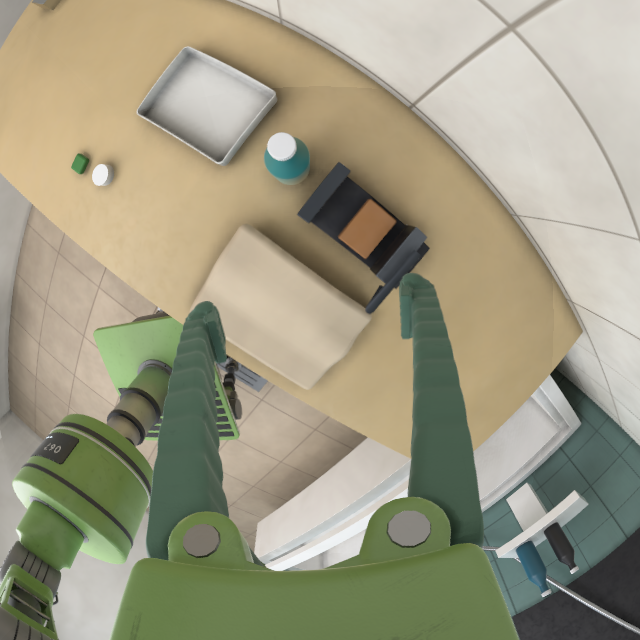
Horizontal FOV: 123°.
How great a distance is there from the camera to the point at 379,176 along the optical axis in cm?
48.3

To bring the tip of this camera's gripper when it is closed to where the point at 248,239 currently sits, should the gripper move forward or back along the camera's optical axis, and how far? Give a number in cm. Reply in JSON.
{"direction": "forward", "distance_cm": 23.8}

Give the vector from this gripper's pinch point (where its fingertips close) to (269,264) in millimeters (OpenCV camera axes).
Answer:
(-76, -84, 249)

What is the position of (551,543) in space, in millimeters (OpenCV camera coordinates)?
(882, 852, 652)

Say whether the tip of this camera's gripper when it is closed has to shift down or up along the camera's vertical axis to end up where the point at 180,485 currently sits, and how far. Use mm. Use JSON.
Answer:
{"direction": "down", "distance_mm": 55}

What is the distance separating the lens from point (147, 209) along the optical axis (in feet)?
1.58

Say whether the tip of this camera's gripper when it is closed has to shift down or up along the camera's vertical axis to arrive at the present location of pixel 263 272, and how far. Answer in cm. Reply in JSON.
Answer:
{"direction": "up", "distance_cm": 7.2}

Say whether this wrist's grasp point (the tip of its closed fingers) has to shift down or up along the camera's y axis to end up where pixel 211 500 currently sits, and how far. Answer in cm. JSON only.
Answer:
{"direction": "down", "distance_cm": 5.9}

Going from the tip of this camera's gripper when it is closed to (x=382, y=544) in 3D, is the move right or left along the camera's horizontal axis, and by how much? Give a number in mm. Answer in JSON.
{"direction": "right", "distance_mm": 21}

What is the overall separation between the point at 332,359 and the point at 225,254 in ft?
0.91

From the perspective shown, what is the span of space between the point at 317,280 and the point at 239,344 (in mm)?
202

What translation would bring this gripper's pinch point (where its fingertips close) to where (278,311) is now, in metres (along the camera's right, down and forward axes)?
(-0.065, -0.007, 0.284)

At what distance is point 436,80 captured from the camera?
303 mm

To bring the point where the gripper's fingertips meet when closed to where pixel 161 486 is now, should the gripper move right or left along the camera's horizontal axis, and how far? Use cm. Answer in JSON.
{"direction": "left", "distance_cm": 3.8}

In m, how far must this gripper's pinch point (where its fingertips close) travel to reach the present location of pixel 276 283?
0.27

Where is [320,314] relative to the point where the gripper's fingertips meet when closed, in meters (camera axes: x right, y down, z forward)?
(0.009, -0.002, 0.283)

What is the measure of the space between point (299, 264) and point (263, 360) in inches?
8.25

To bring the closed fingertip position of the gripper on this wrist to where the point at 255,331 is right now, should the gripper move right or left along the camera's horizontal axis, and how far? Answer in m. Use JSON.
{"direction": "left", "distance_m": 0.114}

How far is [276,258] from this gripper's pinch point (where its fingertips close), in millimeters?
270

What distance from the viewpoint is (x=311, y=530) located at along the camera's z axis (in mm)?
1401
